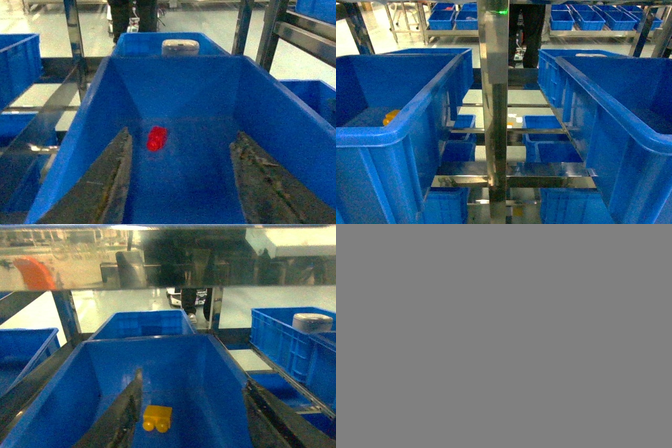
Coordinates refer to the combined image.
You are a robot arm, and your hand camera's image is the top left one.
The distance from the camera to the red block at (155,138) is 572 millimeters.
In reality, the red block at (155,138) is 43 millimeters wide.
